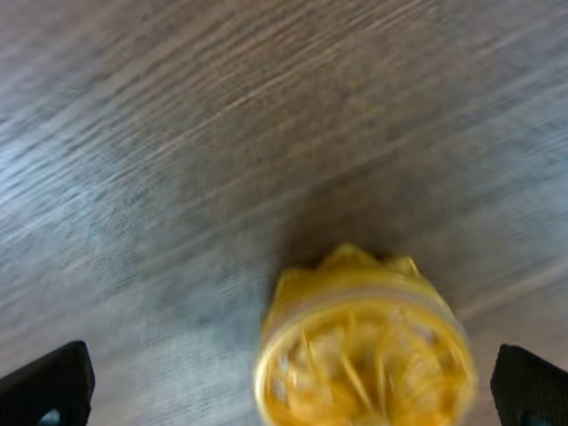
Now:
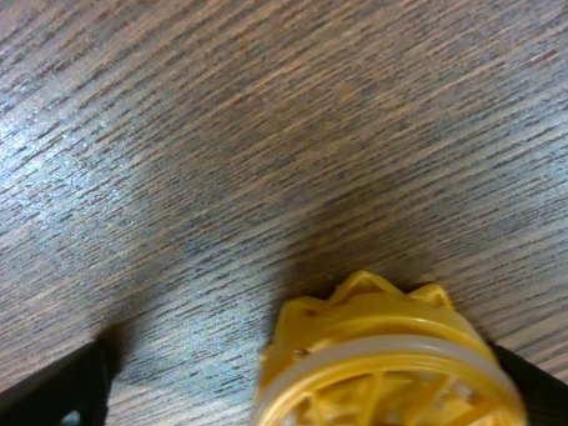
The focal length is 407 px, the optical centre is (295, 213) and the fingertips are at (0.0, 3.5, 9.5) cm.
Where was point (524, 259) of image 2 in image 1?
[476, 236]
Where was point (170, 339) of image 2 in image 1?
[181, 304]
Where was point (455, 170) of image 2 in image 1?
[415, 161]
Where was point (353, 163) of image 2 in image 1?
[334, 154]
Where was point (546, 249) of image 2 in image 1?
[493, 227]
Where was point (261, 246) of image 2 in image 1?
[260, 223]
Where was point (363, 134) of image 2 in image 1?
[342, 131]
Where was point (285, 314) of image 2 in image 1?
[281, 284]
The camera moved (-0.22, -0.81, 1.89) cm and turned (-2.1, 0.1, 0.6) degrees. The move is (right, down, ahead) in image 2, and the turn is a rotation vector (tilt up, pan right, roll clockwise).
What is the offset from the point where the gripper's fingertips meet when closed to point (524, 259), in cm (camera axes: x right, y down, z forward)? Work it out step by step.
Same point in image 1: (476, 236)
Lens distortion: small
Corrected for the turn = (476, 236) rotated by (2.1, -0.1, -0.6) degrees = (475, 219)
Parallax in x = 475 − 524 = -49 px
Pixels from centre = 475 − 295 = 180 px
Depth = (focal length × move right − pixels from centre × move ahead) ÷ parallax = (407 × (-0.22) − 180 × 1.89) ÷ (-49) = (-89.54 − 340.2) ÷ (-49) = -429.74 ÷ (-49) = 8.8 cm
Right of the camera = (x − centre x) × depth ÷ focal length = (524 − 295) × 8.8 ÷ 407 = 5.0 cm
Down from the camera = (y − centre y) × depth ÷ focal length = (259 − 213) × 8.8 ÷ 407 = 1.0 cm
From the fingertips = (right, down, depth) − fingertips = (5.0, 1.0, 8.8) − (0.0, 3.5, 9.5) = (5.0, -2.5, -0.7) cm
Is that point where the fingertips would close? no
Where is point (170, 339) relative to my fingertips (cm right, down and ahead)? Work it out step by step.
Same point in image 1: (181, 304)
Lens distortion: small
Corrected for the turn = (181, 304) rotated by (2.1, -0.1, -0.6) degrees = (182, 290)
Parallax in y = 290 − 339 = -49 px
Pixels from centre = 290 − 213 = 77 px
Depth = (focal length × move down − pixels from centre × move ahead) ÷ parallax = (407 × (-0.81) − 77 × 1.89) ÷ (-49) = (-329.67 − 145.53) ÷ (-49) = -475.2 ÷ (-49) = 9.7 cm
Right of the camera = (x − centre x) × depth ÷ focal length = (170 − 295) × 9.7 ÷ 407 = -3.0 cm
Down from the camera = (y − centre y) × depth ÷ focal length = (339 − 213) × 9.7 ÷ 407 = 3.0 cm
From the fingertips = (right, down, depth) − fingertips = (-3.0, 3.0, 9.7) − (0.0, 3.5, 9.5) = (-3.0, -0.5, 0.2) cm
Is that point where the fingertips would close? maybe
